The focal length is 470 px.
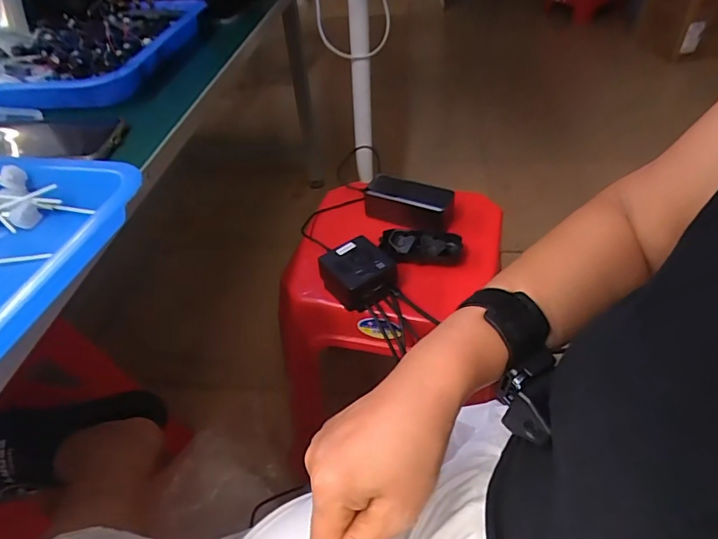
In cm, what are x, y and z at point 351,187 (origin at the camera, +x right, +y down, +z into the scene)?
(-1.2, -12.8, 74.0)

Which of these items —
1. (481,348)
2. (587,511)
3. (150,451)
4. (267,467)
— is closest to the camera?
(587,511)

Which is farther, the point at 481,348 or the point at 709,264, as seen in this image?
the point at 481,348

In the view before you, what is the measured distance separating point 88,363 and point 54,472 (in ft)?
0.824

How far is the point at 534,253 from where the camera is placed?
0.346m

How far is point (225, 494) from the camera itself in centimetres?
79.7

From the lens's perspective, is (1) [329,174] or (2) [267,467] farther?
(1) [329,174]

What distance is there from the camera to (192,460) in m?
0.806

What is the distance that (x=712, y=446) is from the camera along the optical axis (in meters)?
0.183

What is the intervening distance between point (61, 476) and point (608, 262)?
0.597 m

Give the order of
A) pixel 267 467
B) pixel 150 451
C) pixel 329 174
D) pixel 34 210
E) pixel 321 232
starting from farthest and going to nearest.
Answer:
pixel 329 174 > pixel 267 467 > pixel 321 232 > pixel 150 451 > pixel 34 210

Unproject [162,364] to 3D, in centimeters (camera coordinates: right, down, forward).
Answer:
(-43.9, 21.2, 106.0)

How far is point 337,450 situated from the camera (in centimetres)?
26.9

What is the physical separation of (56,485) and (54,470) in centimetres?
1.6

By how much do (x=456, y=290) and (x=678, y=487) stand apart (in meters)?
0.463

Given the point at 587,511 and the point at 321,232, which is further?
the point at 321,232

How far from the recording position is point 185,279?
124.4 cm

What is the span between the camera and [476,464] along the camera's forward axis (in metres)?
0.347

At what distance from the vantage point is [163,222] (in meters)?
1.346

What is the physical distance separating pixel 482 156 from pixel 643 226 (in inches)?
52.04

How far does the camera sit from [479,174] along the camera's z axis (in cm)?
159.4

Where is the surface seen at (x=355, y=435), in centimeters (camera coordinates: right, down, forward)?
(-0.2, 9.6, 27.3)

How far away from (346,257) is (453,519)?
351 mm
